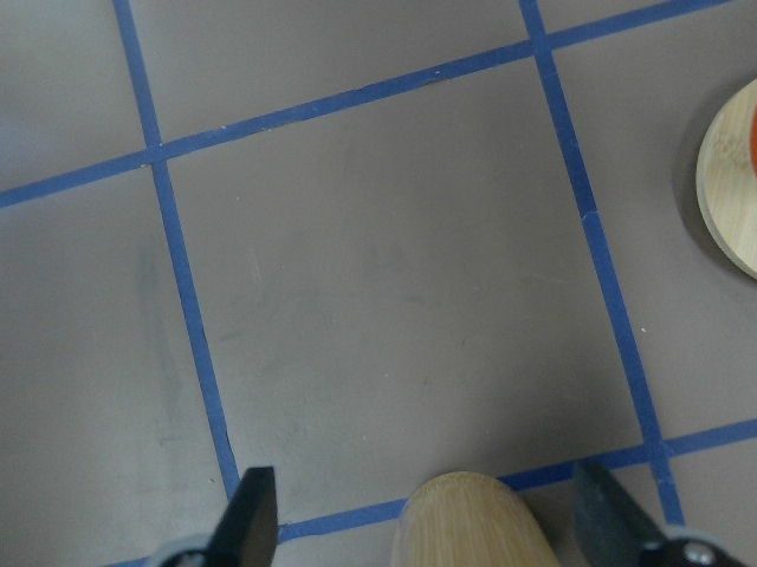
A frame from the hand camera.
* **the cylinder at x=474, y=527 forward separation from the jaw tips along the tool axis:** 74 millimeters
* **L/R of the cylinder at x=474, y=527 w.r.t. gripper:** right
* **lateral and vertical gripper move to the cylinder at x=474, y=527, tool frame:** 29 millimeters right, 57 millimeters down
